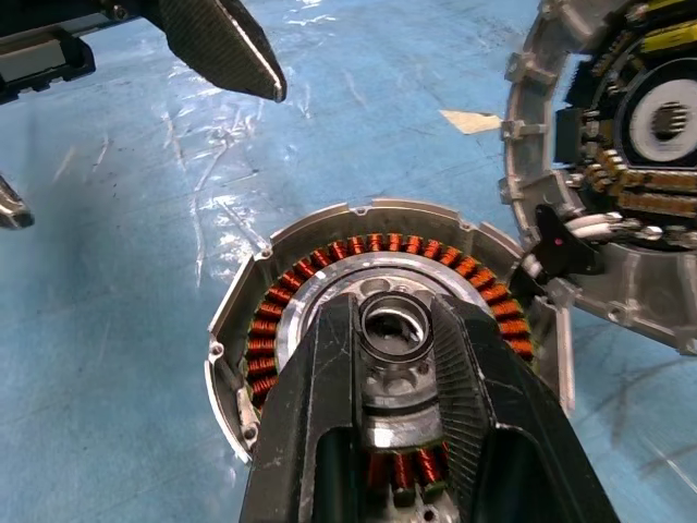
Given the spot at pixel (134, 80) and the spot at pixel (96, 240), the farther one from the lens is the spot at pixel (134, 80).
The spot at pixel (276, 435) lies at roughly 62 millimeters from the camera.
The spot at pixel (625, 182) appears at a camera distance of 95 millimeters.
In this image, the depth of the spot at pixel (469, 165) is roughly 202 millimeters.
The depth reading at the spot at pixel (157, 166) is 220 millimeters.
